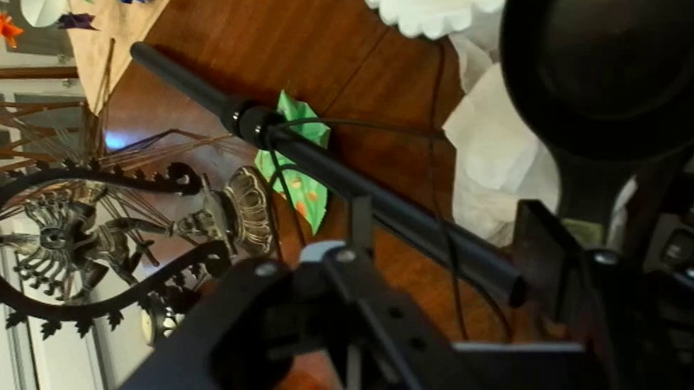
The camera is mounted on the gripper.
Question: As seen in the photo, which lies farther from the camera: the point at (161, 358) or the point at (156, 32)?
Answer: the point at (156, 32)

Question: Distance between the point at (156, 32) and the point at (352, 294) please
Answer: 0.598 m

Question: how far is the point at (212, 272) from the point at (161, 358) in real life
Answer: 0.342 m

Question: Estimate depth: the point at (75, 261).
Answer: 0.377 m

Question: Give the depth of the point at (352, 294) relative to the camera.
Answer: 0.105 m

